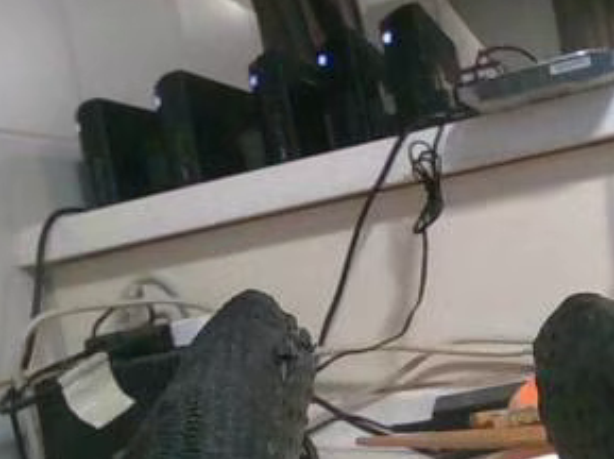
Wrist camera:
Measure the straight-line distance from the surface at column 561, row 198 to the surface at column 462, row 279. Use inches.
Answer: 4 in.
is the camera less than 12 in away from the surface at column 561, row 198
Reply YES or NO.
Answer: NO.
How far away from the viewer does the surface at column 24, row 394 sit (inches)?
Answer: 27 in.
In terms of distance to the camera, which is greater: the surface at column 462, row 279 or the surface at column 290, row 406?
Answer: The surface at column 462, row 279.
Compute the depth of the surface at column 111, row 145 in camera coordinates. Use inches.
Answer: 34 in.
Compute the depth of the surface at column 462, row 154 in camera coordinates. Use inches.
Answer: 26 in.
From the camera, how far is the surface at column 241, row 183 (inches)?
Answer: 29 in.
